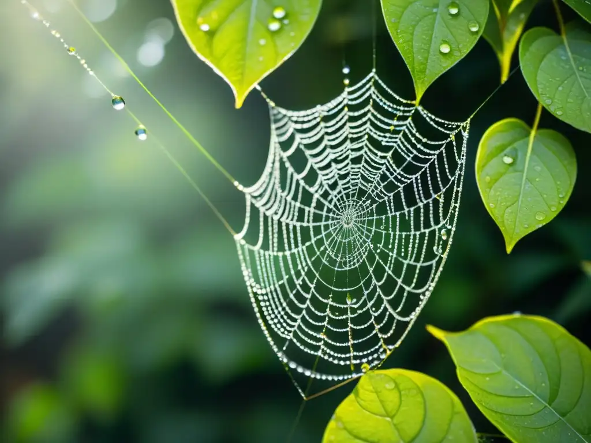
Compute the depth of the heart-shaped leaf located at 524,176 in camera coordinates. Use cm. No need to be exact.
34
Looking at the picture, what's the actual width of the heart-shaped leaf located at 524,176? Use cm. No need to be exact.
5
